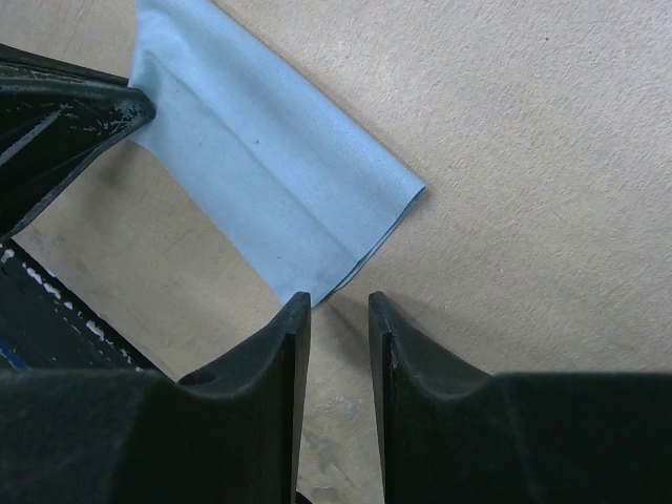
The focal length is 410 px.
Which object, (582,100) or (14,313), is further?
(14,313)

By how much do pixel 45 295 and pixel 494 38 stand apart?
0.249 m

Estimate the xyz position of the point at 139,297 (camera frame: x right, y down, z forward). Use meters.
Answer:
(-0.100, 0.020, 0.201)

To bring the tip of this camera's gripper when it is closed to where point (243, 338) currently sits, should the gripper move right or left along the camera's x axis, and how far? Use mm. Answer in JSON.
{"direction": "left", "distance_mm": 43}

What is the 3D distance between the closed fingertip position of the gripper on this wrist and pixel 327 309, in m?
0.013

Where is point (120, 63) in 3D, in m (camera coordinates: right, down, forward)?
(-0.098, -0.085, 0.179)

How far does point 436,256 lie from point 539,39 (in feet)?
0.234

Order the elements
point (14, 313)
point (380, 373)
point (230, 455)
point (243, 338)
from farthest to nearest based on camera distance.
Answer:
point (14, 313) → point (243, 338) → point (380, 373) → point (230, 455)

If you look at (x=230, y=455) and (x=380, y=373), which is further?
(x=380, y=373)

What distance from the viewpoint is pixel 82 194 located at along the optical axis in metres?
0.204

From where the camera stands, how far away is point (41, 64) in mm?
140

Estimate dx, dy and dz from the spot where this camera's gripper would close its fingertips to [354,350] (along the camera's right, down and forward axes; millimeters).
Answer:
(6, 20, 10)

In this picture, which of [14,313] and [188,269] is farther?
[14,313]

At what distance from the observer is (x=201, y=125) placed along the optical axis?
168 mm

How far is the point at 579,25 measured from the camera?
0.372ft

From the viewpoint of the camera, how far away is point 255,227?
0.167 meters

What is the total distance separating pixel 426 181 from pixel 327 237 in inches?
1.65

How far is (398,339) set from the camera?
0.098 m

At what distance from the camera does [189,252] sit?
0.184m

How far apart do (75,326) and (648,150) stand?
262mm

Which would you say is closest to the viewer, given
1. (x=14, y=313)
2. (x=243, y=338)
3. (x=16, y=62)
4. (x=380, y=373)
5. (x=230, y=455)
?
(x=230, y=455)

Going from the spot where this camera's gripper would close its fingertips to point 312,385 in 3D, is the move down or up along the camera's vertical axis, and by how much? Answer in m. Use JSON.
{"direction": "down", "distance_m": 0.037}

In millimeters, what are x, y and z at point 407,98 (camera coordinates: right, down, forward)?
(21, -52, 135)

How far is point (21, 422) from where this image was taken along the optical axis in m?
0.032

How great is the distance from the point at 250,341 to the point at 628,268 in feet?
0.358

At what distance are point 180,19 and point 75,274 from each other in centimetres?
14.1

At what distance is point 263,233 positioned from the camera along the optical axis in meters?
0.166
